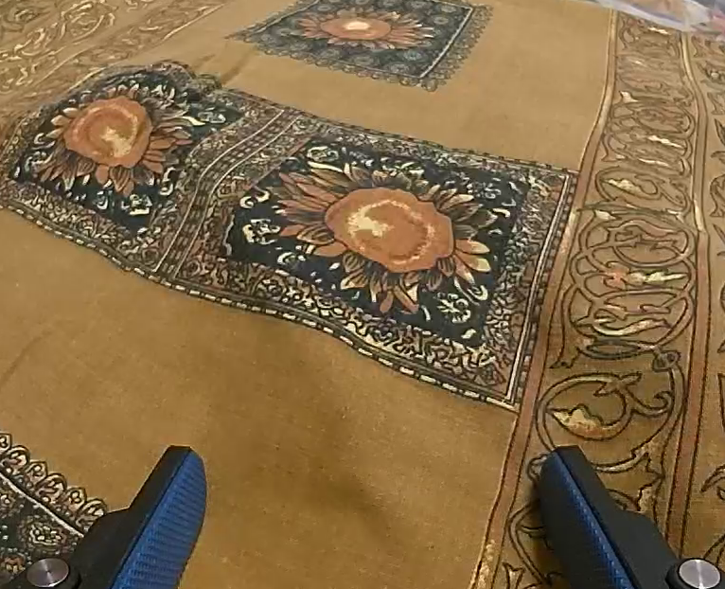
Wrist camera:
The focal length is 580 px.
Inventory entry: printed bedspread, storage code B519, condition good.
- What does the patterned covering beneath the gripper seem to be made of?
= Woven fabric, perhaps cotton
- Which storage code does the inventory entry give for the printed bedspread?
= The storage code given is B519.
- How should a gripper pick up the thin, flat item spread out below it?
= Pinch a fold and lift gently
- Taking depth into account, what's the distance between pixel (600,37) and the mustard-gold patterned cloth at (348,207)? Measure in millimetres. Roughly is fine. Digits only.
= 180
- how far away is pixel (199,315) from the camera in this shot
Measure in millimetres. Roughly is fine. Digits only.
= 142
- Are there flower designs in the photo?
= Yes, there are flower designs in the photo.
